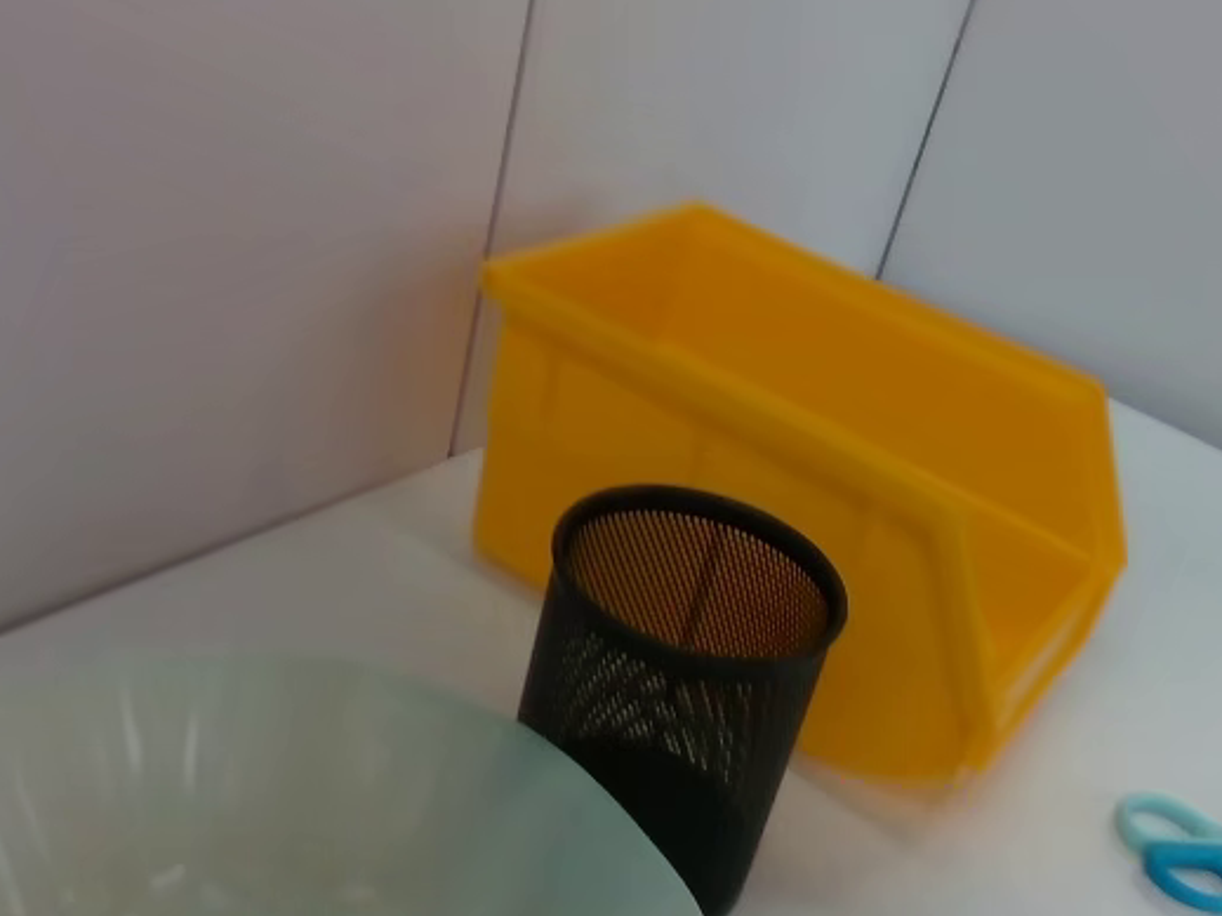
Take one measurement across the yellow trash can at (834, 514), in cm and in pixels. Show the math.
Physical size ≈ 23.3 cm
Edge pixels: (497, 364), (1088, 628)
Size in pixels = √((1088 - 497)² + (628 - 364)²) = 647 px
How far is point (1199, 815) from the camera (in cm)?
51.9
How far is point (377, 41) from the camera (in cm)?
46.6
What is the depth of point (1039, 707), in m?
0.559
